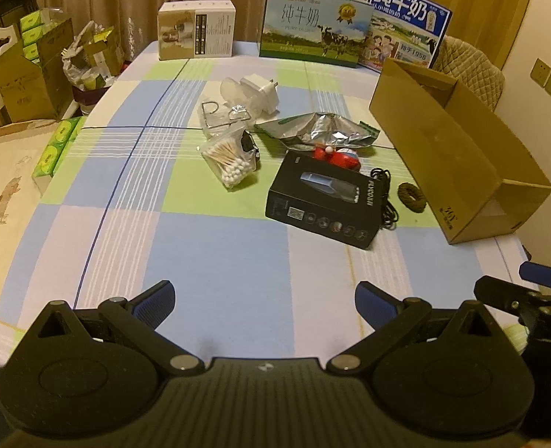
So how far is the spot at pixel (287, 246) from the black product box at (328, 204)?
~2.5 in
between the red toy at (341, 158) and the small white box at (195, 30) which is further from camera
The more distant is the small white box.
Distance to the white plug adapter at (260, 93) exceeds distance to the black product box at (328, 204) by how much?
4.4 in, approximately.
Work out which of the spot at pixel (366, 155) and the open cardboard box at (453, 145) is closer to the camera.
Should be the open cardboard box at (453, 145).
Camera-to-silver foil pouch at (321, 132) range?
That's 15.6 in.
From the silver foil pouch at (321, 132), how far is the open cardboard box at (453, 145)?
It's about 7.8 in.
